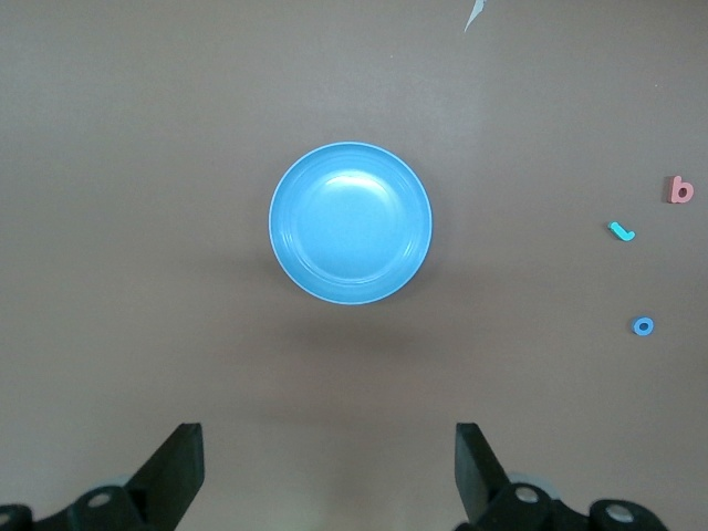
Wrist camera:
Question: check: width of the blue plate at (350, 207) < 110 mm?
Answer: No

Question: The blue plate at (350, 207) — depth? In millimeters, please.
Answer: 532 mm

